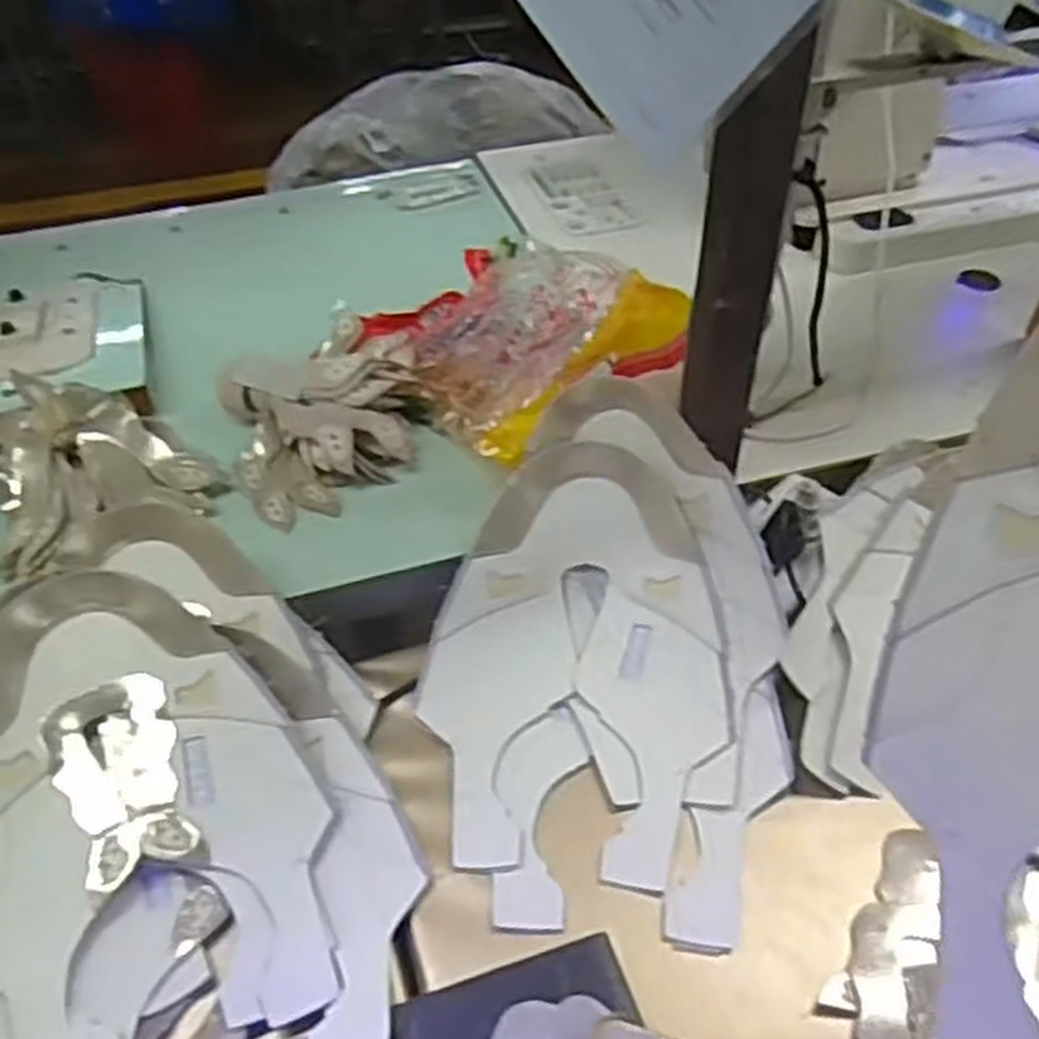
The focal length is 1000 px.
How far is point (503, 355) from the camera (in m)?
0.654
